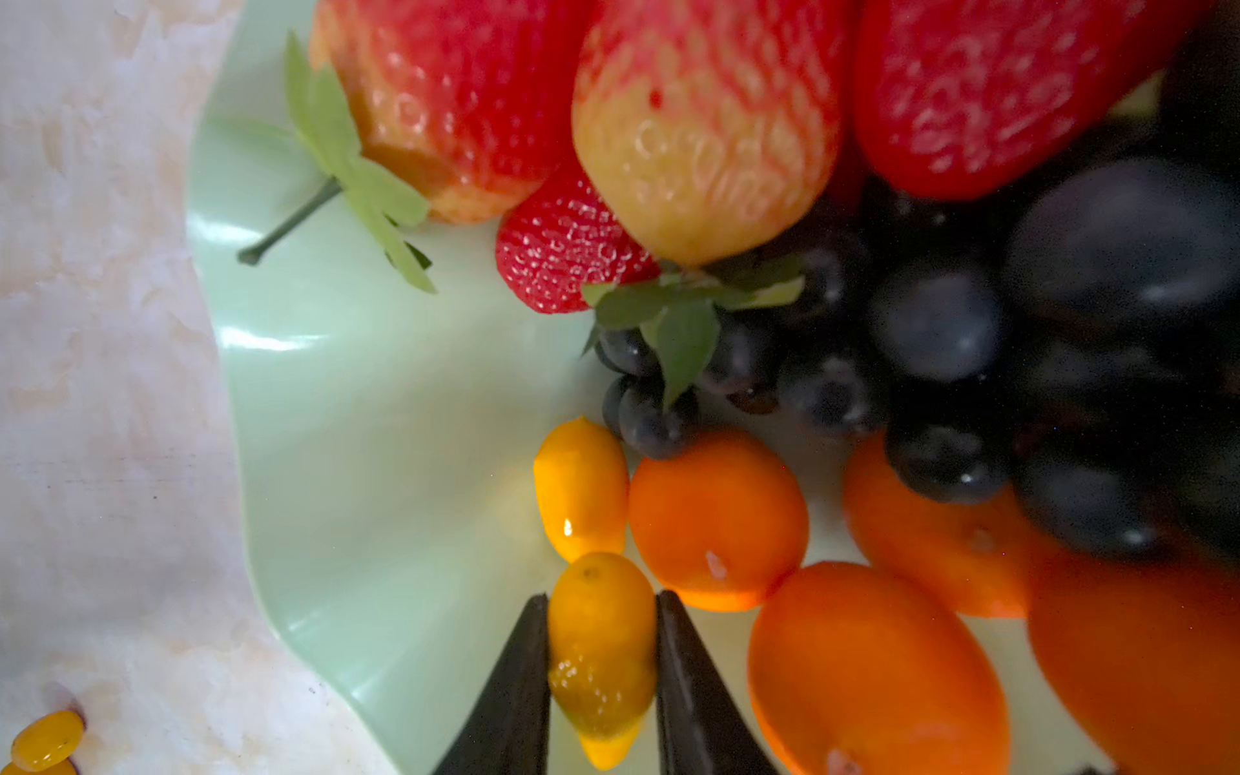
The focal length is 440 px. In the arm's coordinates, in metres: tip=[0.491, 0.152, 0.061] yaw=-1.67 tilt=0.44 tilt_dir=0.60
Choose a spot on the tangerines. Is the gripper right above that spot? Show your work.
Tangerines: at (717, 517)
Going straight down, the gripper lands at: (598, 617)
Error right in the picture ≈ 0.024 m
Error up in the picture ≈ 0.019 m
Picture right, in the arm's axes = (cos(yaw), sin(yaw)) = (cos(-1.67), sin(-1.67)) = (-0.099, -0.995)
Picture up, in the arm's axes = (-sin(yaw), cos(yaw)) = (0.995, -0.099)
Move = error right × picture right + error up × picture up = 0.024 × (-0.099, -0.995) + 0.019 × (0.995, -0.099) = (0.017, -0.026) m
New position = tip + move = (0.491, 0.152) + (0.017, -0.026) = (0.508, 0.126) m
Distance to move = √(0.017² + (-0.026)²) = 0.031 m
Lined up (within 0.02 m)? 0.031 ≥ 0.02, so no
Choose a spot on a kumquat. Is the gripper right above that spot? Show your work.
Kumquat: at (601, 664)
Going straight down, the gripper lands at: (598, 617)
Error right in the picture ≈ 0.005 m
Error up in the picture ≈ 0.002 m
Picture right, in the arm's axes = (cos(yaw), sin(yaw)) = (cos(-1.67), sin(-1.67)) = (-0.099, -0.995)
Picture up, in the arm's axes = (-sin(yaw), cos(yaw)) = (0.995, -0.099)
Move = error right × picture right + error up × picture up = 0.005 × (-0.099, -0.995) + 0.002 × (0.995, -0.099) = (0.001, -0.005) m
New position = tip + move = (0.491, 0.152) + (0.001, -0.005) = (0.492, 0.147) m
Distance to move = √(0.001² + (-0.005)²) = 0.005 m
Lined up (within 0.02 m)? 0.005 < 0.02, so yes
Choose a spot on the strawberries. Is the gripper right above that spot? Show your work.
Strawberries: at (704, 134)
Going straight down, the gripper lands at: (598, 617)
Error right in the picture ≈ 0.022 m
Error up in the picture ≈ 0.084 m
Picture right, in the arm's axes = (cos(yaw), sin(yaw)) = (cos(-1.67), sin(-1.67)) = (-0.099, -0.995)
Picture up, in the arm's axes = (-sin(yaw), cos(yaw)) = (0.995, -0.099)
Move = error right × picture right + error up × picture up = 0.022 × (-0.099, -0.995) + 0.084 × (0.995, -0.099) = (0.081, -0.030) m
New position = tip + move = (0.491, 0.152) + (0.081, -0.030) = (0.572, 0.122) m
Distance to move = √(0.081² + (-0.030)²) = 0.086 m
Lined up (within 0.02 m)? 0.086 ≥ 0.02, so no
